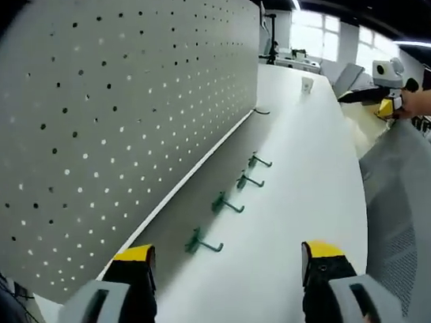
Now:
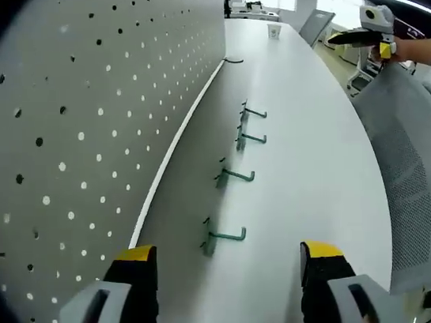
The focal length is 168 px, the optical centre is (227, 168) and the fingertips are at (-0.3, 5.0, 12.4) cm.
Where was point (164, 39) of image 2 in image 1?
[188, 82]
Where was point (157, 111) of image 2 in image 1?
[173, 153]
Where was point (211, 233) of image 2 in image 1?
[197, 239]
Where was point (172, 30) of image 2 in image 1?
[198, 74]
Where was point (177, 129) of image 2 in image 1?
[188, 170]
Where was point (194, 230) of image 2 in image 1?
[185, 233]
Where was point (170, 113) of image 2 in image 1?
[184, 155]
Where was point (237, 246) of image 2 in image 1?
[213, 254]
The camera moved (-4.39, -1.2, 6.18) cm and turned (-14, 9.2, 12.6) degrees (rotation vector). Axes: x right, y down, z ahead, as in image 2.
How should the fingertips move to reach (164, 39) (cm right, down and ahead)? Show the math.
In image 1: (188, 82)
Lens distortion: too large to triangulate
Depth ≈ 14.5 cm
Right of the camera ≈ -7.5 cm
Down from the camera ≈ -15.4 cm
From the fingertips = (right, down, depth) − fingertips = (-7.5, -15.4, 14.5) − (-0.3, 5.0, 12.4) = (-7.2, -20.4, 2.1) cm
If I closed now, would that point be between the fingertips? no
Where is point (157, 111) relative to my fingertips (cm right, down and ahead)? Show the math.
In image 1: (173, 153)
Lens distortion: too large to triangulate
Depth ≈ 18.0 cm
Right of the camera ≈ -8.3 cm
Down from the camera ≈ -6.8 cm
From the fingertips = (right, down, depth) − fingertips = (-8.3, -6.8, 18.0) − (-0.3, 5.0, 12.4) = (-8.0, -11.8, 5.6) cm
If I closed now, would that point be between the fingertips? no
